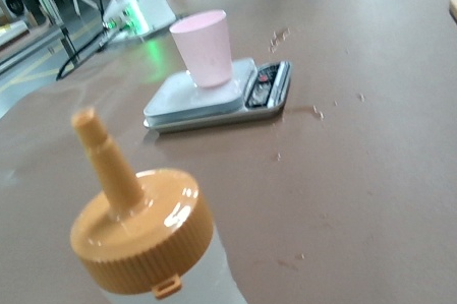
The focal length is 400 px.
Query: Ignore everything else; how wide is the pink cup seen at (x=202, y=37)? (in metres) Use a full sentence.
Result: Edge to edge, the pink cup seen at (x=202, y=37) spans 0.066 metres.
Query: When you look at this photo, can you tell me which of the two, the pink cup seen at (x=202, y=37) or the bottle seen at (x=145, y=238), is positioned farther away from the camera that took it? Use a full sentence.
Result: Between the pink cup seen at (x=202, y=37) and the bottle seen at (x=145, y=238), the greater distance from the camera belongs to the pink cup.
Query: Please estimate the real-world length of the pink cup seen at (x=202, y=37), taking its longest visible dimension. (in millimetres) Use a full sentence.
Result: The longest side of the pink cup seen at (x=202, y=37) is approximately 100 millimetres.
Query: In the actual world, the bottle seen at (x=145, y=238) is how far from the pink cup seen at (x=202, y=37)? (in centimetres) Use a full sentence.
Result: Between the bottle seen at (x=145, y=238) and the pink cup seen at (x=202, y=37), the distance is 42.5 centimetres.
